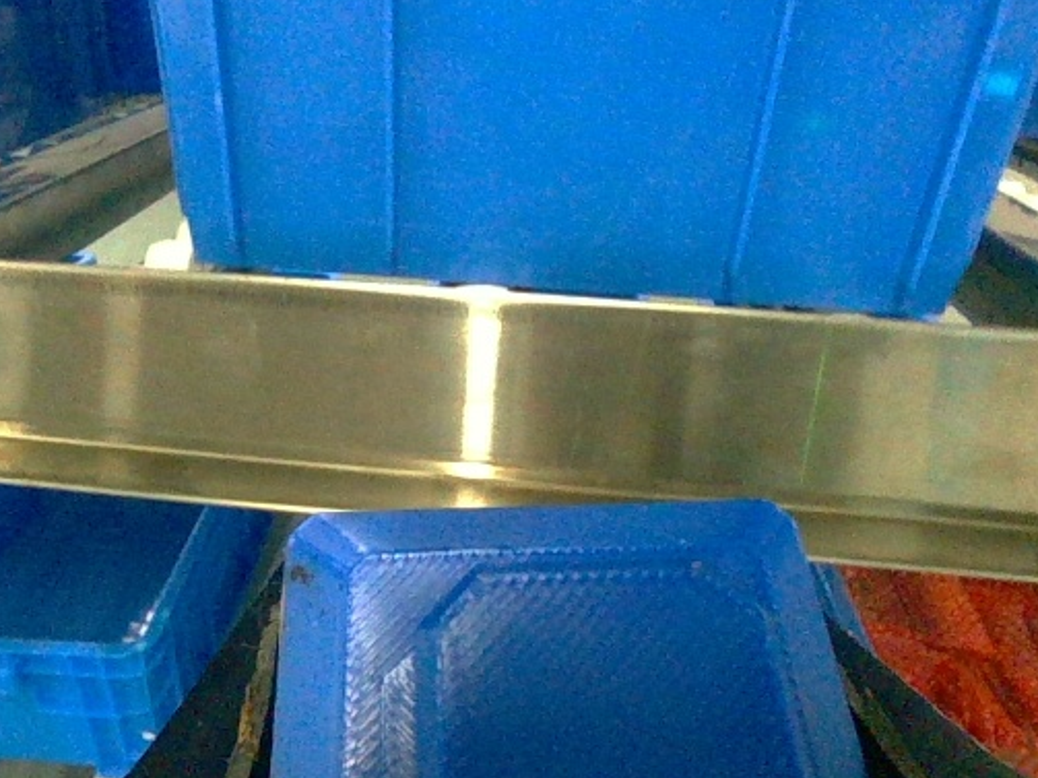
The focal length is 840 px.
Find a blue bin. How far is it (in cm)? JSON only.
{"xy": [516, 686], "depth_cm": 6.6}
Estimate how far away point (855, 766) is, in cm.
6.7
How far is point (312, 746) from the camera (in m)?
0.065
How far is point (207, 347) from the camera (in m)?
0.304
